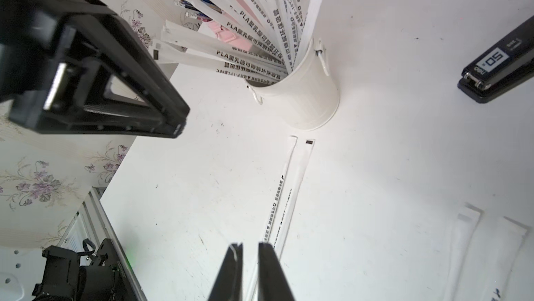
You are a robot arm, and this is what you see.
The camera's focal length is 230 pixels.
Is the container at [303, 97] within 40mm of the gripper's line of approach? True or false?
False
